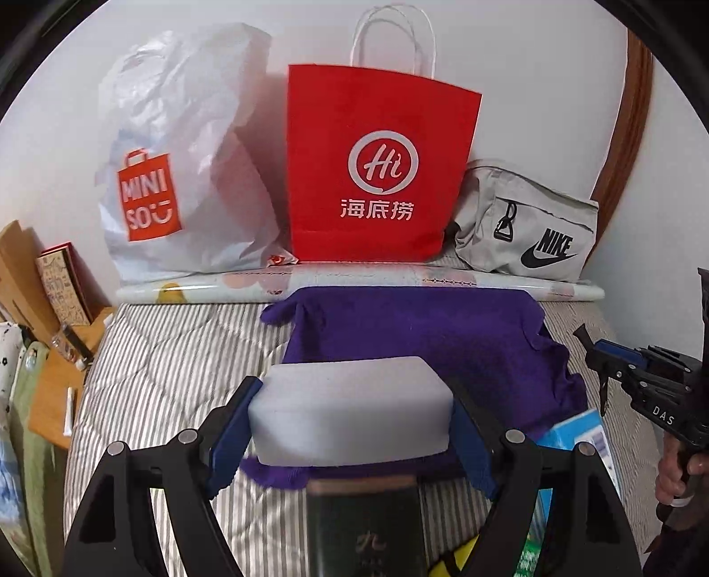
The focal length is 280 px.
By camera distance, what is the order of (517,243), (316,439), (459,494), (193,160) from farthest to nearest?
(517,243) → (193,160) → (459,494) → (316,439)

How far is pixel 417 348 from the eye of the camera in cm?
30.6

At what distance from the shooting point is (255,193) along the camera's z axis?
30.6 cm

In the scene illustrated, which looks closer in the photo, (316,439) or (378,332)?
(316,439)

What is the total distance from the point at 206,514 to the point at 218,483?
0.065 ft

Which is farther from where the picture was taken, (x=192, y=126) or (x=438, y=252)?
(x=438, y=252)

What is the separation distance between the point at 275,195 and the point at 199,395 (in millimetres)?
271

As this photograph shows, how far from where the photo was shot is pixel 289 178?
30.7 centimetres

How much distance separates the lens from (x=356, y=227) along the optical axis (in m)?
0.37

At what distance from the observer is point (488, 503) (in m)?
0.18

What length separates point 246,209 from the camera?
29.8cm

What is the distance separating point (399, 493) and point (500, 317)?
28.7 cm

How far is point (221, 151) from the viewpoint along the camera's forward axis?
22.9 centimetres

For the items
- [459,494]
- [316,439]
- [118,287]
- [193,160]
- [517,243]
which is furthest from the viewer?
[517,243]

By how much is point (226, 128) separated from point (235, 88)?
0.154 ft

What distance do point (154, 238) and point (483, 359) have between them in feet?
1.36

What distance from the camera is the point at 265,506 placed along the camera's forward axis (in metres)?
0.17

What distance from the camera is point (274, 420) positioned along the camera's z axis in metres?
0.09

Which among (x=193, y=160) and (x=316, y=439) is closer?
(x=316, y=439)

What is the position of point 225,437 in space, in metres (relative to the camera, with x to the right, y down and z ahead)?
(-0.040, 0.046, 0.069)

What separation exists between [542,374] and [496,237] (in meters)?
0.21

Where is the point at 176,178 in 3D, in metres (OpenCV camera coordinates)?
(-0.177, -0.114, 0.219)

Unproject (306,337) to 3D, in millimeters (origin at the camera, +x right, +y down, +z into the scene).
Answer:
(-48, 49, 270)
